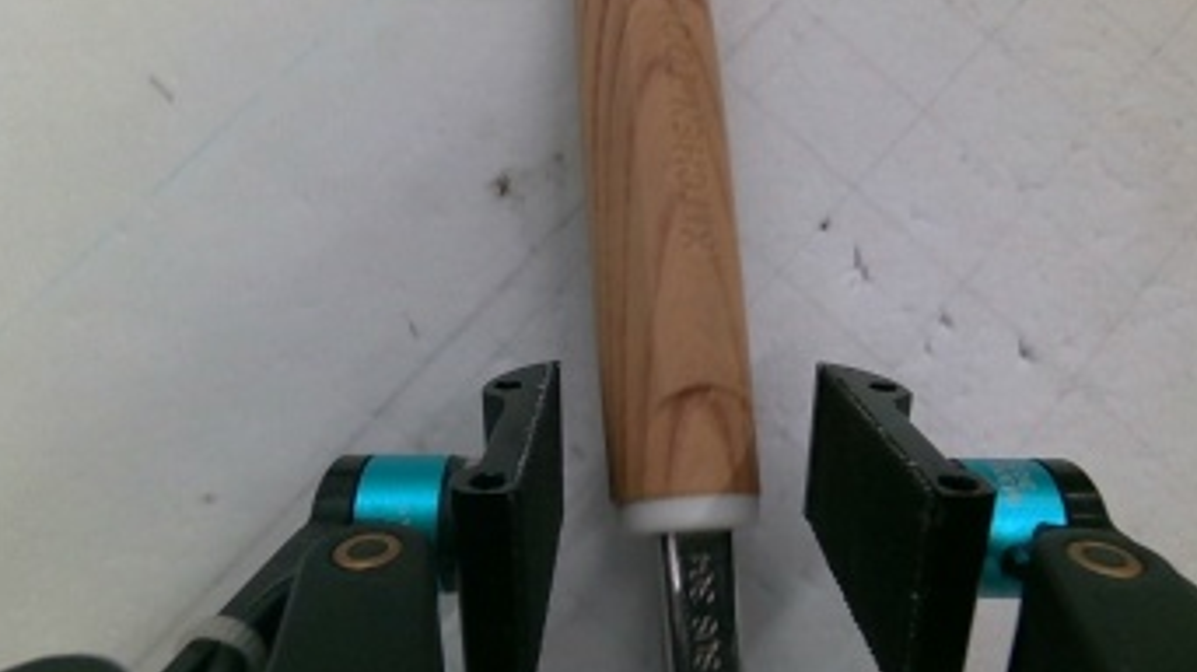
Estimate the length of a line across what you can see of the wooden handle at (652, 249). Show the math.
Real size: about 2.2 cm
Opposite edges: (594, 254), (737, 242)
Size in the image = sqrt((737 - 594)^2 + (254 - 242)^2) = 144 px
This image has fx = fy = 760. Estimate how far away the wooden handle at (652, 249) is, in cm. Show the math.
Distance from the camera = focal length * real size / size in the image = 760 * 2.2 / 144 = 11.6 cm
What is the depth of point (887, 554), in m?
0.077
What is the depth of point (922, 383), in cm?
12.3
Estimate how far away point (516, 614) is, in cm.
7.0
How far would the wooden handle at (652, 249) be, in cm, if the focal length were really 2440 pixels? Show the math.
Distance from the camera = focal length * real size / size in the image = 2440 * 2.2 / 144 = 37.3 cm
